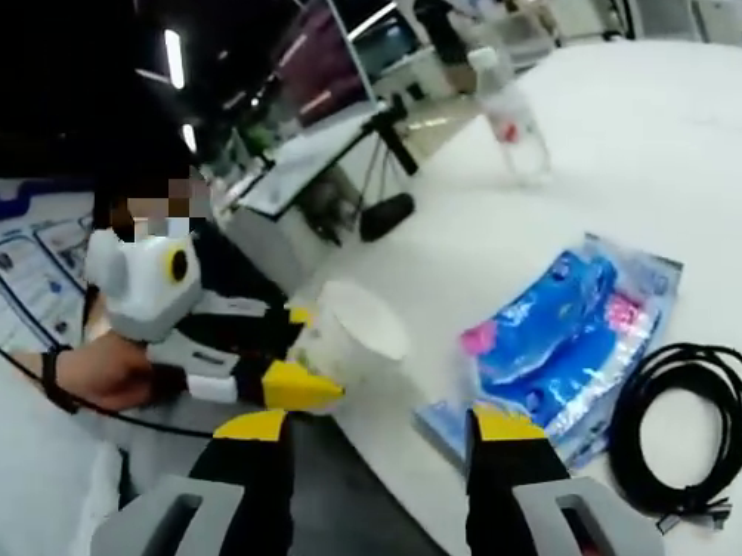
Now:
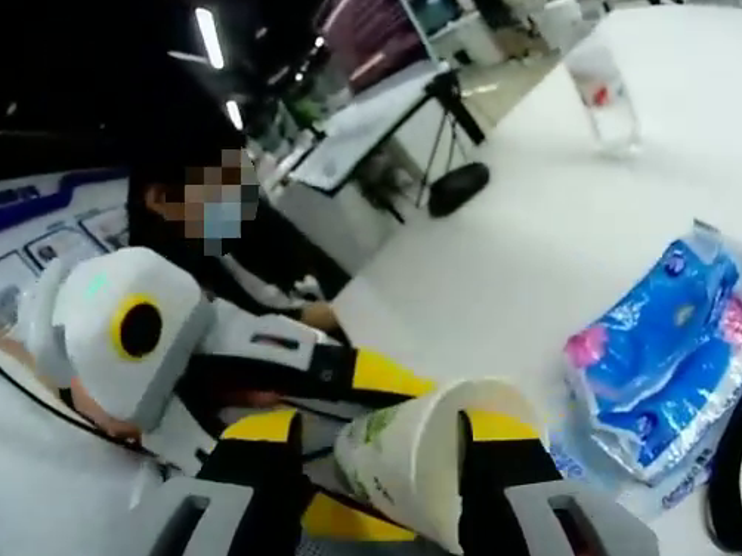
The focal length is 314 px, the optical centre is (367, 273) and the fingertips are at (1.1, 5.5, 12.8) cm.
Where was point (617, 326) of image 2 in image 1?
[507, 322]
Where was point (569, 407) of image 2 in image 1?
[461, 386]
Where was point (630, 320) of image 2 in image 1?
[519, 317]
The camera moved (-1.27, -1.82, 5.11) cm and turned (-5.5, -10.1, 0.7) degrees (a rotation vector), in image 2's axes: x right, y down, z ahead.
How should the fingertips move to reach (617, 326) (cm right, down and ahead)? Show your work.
Match in image 1: (507, 322)
Lens distortion: too large to triangulate
Depth by eye ≈ 14.8 cm
Right of the camera ≈ 15.5 cm
Down from the camera ≈ 3.3 cm
Offset = (right, down, depth) - fingertips = (15.5, 3.3, 14.8) - (1.1, 5.5, 12.8) = (14.4, -2.2, 2.0) cm
Is that point where the fingertips would close? no
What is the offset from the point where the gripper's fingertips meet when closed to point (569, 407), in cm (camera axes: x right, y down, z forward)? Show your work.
Match in image 1: (461, 386)
Lens distortion: too large to triangulate
Depth by eye ≈ 14.7 cm
Right of the camera ≈ 12.1 cm
Down from the camera ≈ 8.0 cm
Offset = (right, down, depth) - fingertips = (12.1, 8.0, 14.7) - (1.1, 5.5, 12.8) = (11.0, 2.5, 1.9) cm
Is that point where the fingertips would close? no
